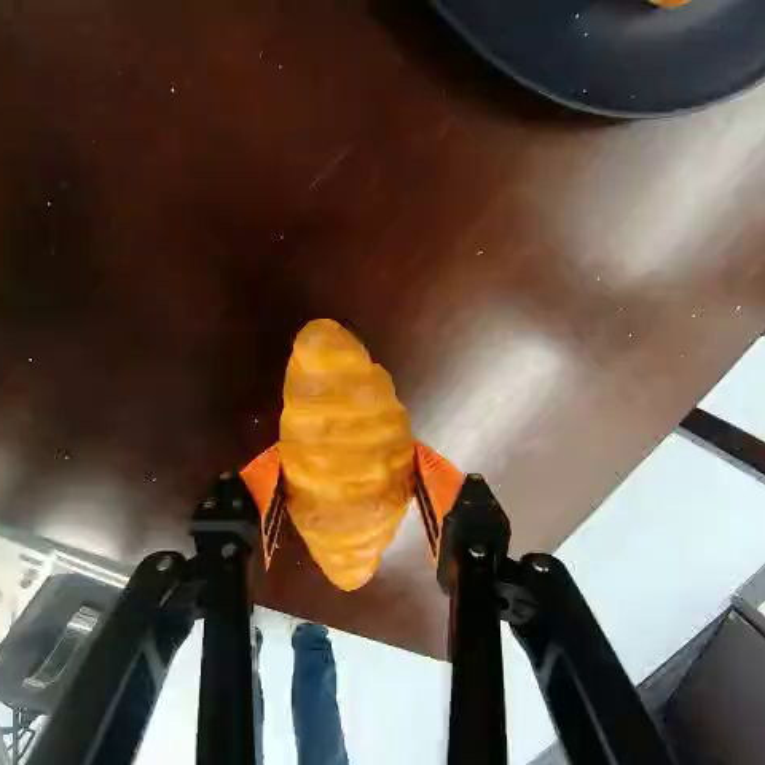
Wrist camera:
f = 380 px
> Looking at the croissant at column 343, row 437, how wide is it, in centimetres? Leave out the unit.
5.8
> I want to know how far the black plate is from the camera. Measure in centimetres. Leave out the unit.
14.4
